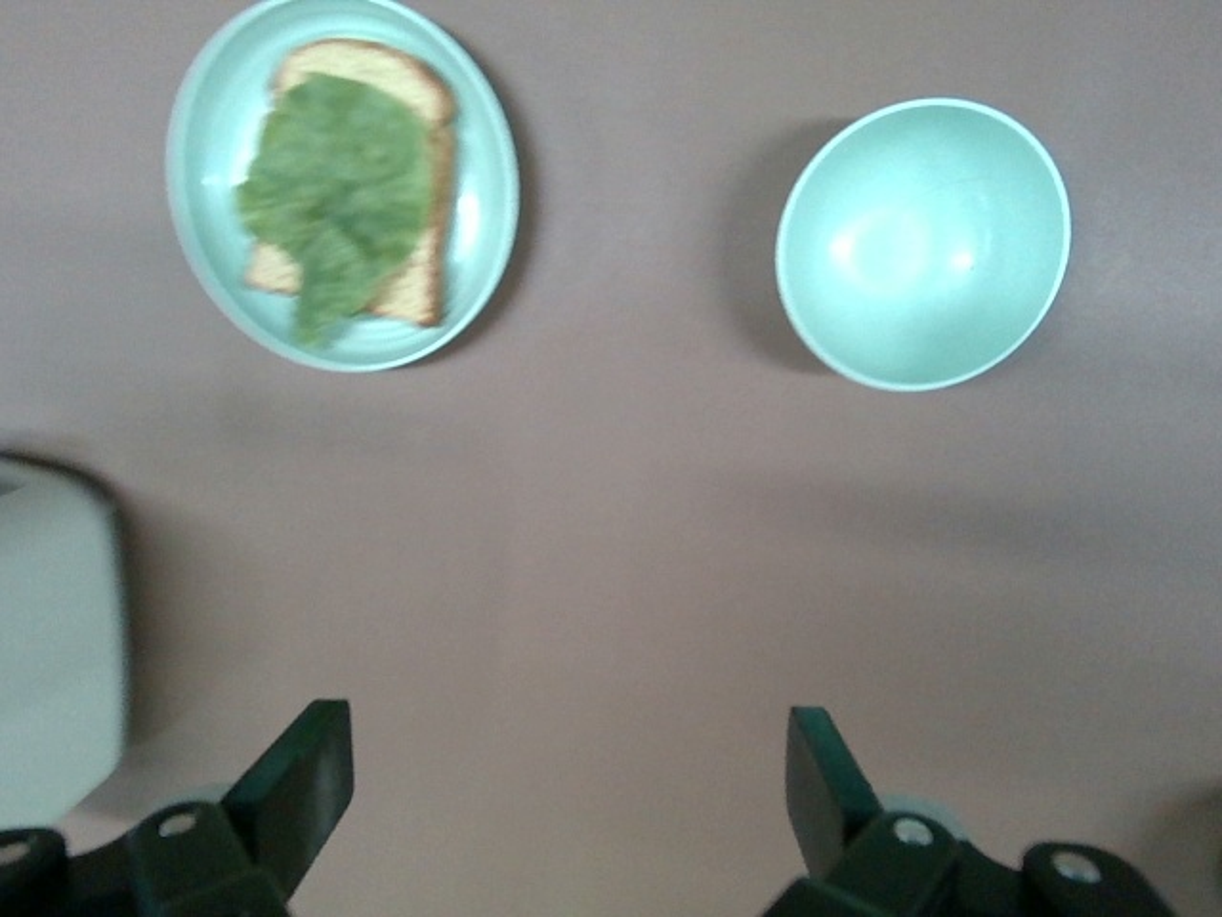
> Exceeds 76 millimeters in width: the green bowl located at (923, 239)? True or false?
True.
